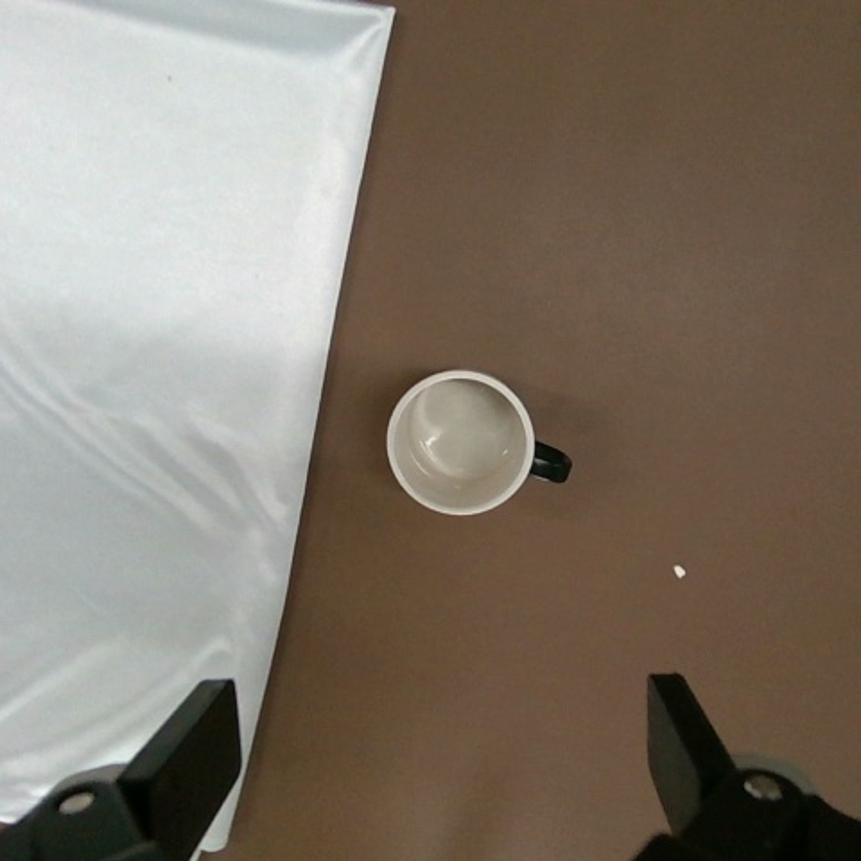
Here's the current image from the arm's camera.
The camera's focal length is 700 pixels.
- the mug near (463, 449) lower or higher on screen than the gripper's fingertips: higher
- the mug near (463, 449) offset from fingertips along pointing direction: 14.6 inches
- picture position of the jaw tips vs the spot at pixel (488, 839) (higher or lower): higher
